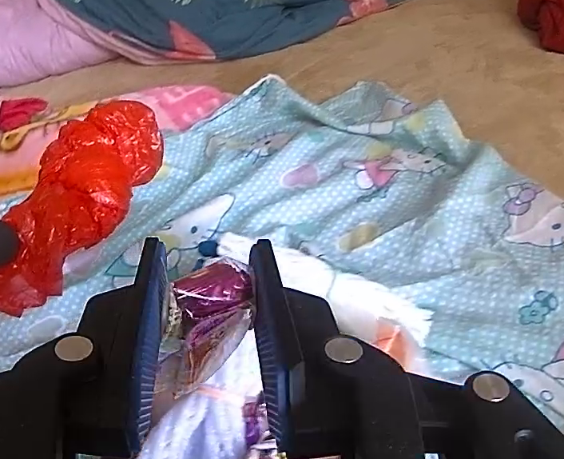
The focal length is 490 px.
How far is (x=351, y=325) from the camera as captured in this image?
279mm

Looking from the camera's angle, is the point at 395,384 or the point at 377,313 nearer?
the point at 395,384

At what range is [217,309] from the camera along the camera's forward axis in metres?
0.125

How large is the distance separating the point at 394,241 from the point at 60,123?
0.429 metres

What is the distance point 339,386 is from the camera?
0.081m

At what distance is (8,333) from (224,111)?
0.372 meters

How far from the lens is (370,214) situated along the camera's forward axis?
1.348 feet

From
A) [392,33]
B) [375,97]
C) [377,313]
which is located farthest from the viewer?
[392,33]

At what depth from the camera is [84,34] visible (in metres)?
0.964

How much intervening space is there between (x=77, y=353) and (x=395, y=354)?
189mm

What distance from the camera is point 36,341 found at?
348mm

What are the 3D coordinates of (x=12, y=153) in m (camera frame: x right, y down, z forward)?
(-0.333, -0.086, 0.538)

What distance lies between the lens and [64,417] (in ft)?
0.231

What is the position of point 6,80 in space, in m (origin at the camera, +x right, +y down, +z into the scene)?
(-0.647, -0.335, 0.986)

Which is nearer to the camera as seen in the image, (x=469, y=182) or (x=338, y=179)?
(x=469, y=182)

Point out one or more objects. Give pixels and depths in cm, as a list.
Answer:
- purple snack wrapper (211,305): 12.6 cm
- Hello Kitty sheet (490,216): 37.4 cm

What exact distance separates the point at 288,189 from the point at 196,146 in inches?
5.03

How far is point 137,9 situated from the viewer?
913mm
